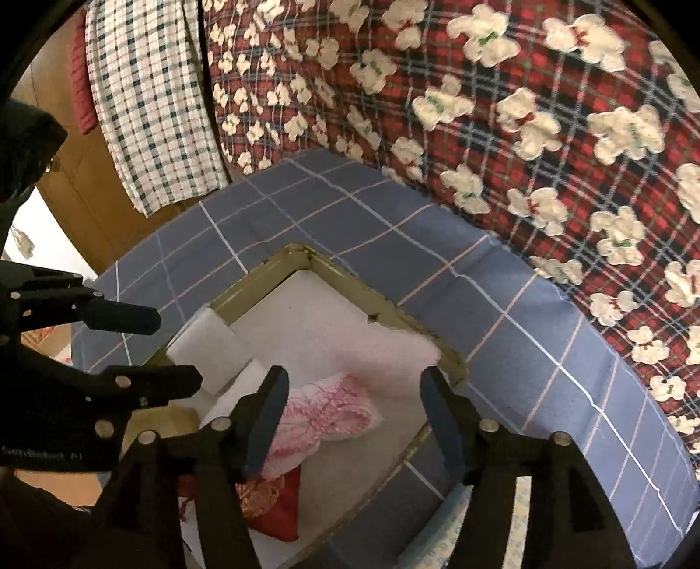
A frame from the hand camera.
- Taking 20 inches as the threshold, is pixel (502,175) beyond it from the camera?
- no
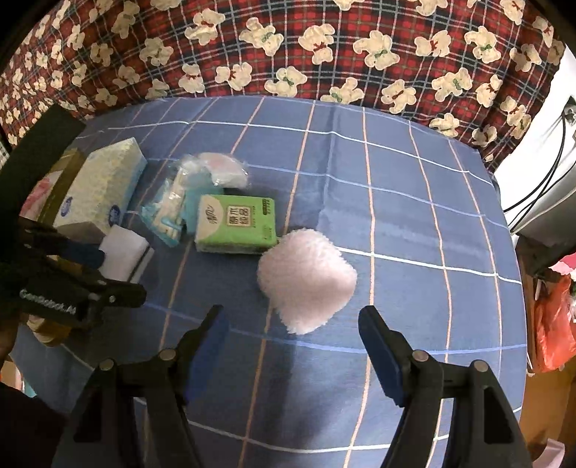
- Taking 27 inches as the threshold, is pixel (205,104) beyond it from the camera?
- no
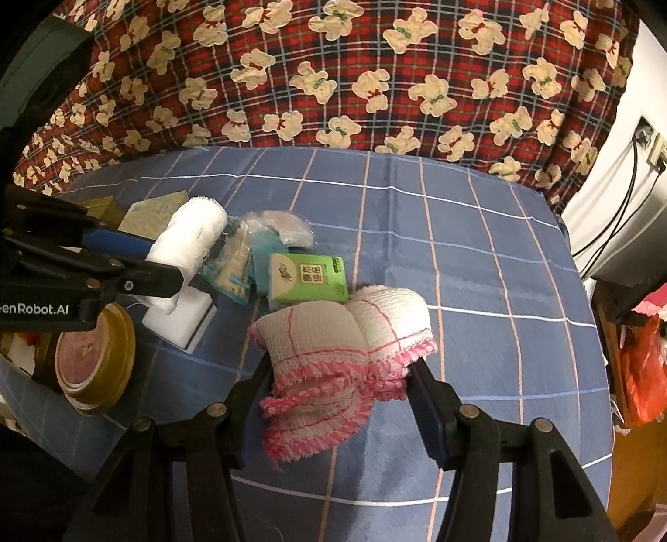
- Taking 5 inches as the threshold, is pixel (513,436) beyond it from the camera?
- no
